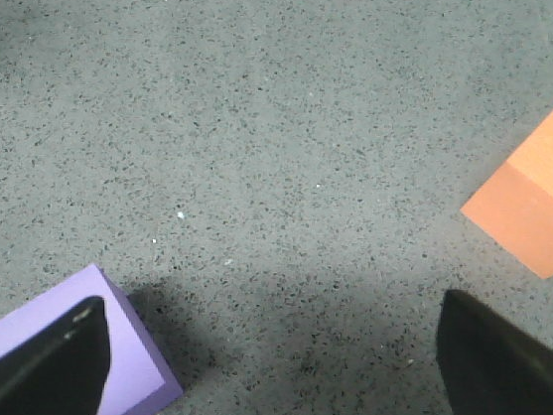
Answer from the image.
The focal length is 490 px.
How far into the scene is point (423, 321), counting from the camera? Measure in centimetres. About 26.9 cm
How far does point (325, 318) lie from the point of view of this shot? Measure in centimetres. About 26.6 cm
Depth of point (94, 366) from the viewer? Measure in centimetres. About 10.7 cm
